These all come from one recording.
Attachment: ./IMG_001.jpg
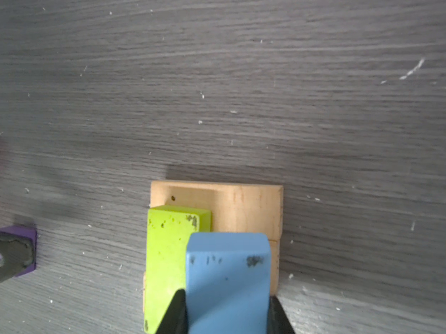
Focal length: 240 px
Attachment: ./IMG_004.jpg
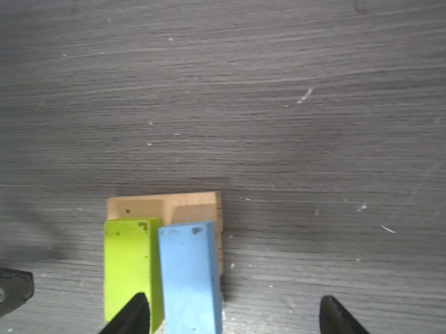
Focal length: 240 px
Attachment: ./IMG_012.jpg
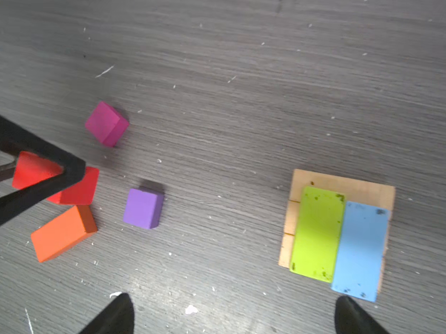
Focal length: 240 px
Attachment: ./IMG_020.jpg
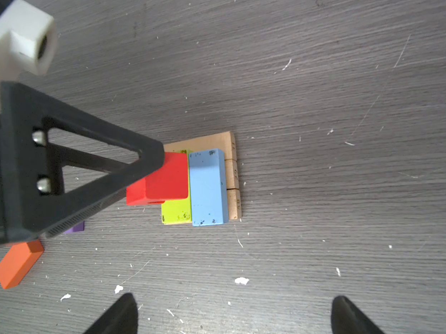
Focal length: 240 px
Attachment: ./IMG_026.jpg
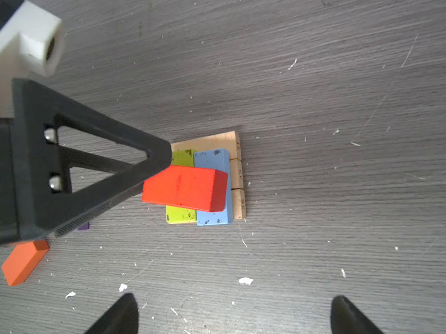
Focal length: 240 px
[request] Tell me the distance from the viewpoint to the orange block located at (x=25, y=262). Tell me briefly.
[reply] Estimated at 0.307 meters.
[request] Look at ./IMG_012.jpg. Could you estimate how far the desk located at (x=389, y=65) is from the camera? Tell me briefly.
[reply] Maybe 0.192 meters.
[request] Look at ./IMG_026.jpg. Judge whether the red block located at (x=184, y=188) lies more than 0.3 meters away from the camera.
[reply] nope
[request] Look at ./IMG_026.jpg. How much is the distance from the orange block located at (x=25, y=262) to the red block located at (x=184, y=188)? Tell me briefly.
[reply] 0.264 meters
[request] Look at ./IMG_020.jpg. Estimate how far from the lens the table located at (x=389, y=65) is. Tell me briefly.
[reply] 0.189 meters from the camera.
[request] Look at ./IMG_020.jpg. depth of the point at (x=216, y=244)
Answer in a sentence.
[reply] It's roughly 0.227 meters from the lens.
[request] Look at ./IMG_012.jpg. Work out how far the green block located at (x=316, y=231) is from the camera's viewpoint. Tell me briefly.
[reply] Approximately 0.169 meters.
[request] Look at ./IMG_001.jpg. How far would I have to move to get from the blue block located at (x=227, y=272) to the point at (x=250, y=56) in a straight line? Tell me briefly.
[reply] About 0.108 meters, straight-line.
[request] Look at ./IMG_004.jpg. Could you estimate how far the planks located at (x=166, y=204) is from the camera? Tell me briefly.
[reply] Looks like 0.153 meters.
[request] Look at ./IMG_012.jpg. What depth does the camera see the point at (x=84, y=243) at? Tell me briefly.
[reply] Approximately 0.254 meters.
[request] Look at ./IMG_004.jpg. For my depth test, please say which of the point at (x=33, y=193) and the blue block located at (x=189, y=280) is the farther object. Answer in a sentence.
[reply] The point at (x=33, y=193) is more distant.
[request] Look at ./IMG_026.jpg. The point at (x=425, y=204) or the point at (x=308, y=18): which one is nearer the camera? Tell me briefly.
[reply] The point at (x=425, y=204), by the look of it.
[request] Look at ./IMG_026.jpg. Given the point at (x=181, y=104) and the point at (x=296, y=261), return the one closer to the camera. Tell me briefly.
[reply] Should be the point at (x=296, y=261).
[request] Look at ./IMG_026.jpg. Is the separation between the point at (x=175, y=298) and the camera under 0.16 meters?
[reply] nope
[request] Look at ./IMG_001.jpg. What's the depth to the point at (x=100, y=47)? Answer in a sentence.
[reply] The camera is 0.173 meters from the point at (x=100, y=47).
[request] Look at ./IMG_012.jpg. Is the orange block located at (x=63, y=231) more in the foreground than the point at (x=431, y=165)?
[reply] nope
